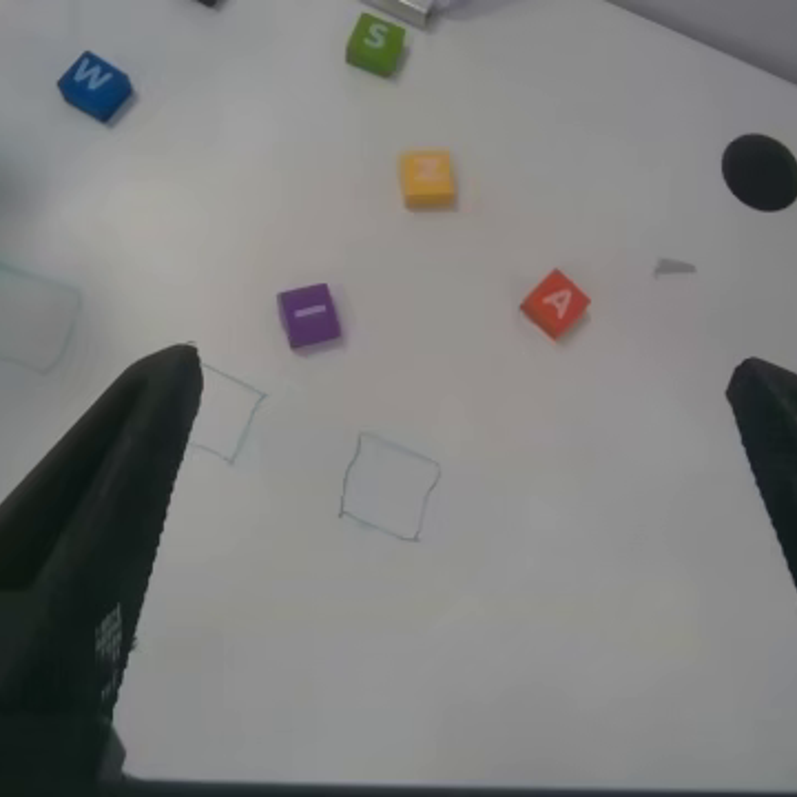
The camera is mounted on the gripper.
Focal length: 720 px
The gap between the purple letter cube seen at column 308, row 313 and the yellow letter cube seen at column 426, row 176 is 0.077 m.
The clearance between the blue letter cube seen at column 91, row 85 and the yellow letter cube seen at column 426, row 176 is 0.167 m.
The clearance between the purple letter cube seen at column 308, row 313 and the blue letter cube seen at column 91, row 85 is 0.153 m.
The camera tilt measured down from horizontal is 75 degrees.
